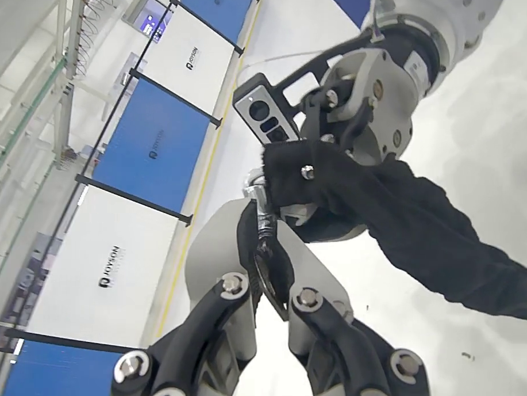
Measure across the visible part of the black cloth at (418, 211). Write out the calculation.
Physical size ≈ 4.5 cm
Endpoints: (395, 267), (431, 181)
Size in pixels = sqrt((431 - 395)^2 + (267 - 181)^2) = 93 px
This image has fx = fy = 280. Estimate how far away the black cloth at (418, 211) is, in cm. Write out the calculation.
Depth = focal length * physical size / size in pixels = 280 * 4.5 / 93 = 13.5 cm
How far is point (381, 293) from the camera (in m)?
0.356
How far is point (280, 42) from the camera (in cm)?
292.1
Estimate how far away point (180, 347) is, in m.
0.072
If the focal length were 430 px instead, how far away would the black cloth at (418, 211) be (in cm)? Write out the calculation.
Depth = focal length * physical size / size in pixels = 430 * 4.5 / 93 = 20.8 cm
